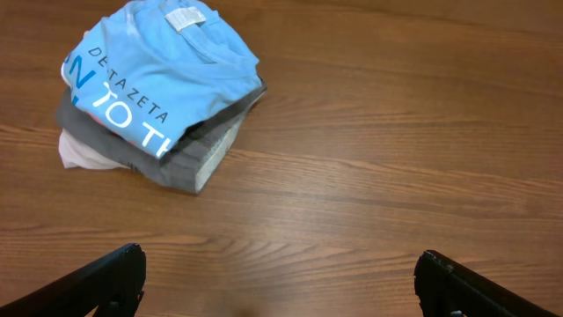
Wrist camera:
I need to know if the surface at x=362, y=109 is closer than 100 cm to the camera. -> yes
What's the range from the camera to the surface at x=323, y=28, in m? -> 0.634 m
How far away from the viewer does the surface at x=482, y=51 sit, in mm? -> 663 mm
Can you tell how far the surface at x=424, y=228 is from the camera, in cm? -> 53.0 cm
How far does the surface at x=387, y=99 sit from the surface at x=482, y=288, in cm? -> 58.2 cm
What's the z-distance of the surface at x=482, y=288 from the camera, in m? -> 0.067 m
